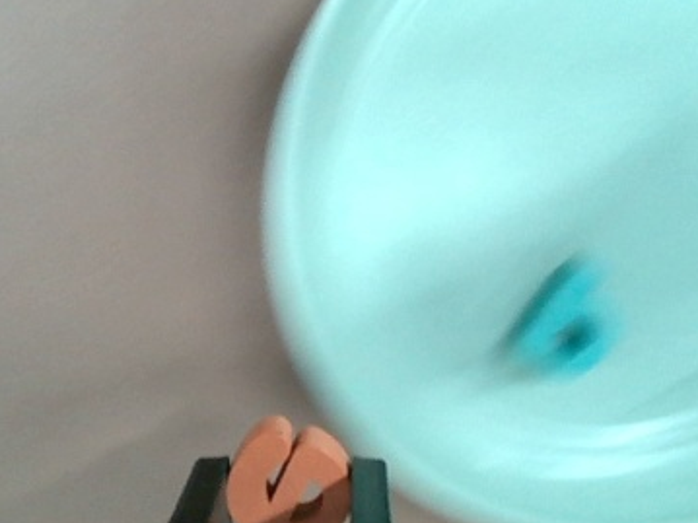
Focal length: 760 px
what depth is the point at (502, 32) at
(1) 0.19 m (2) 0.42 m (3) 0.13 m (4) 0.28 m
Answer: 1
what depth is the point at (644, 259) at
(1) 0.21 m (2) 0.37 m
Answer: 1
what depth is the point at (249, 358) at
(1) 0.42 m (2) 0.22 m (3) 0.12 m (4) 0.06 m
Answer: 2
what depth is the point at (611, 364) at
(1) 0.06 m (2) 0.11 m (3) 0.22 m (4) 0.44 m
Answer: 3
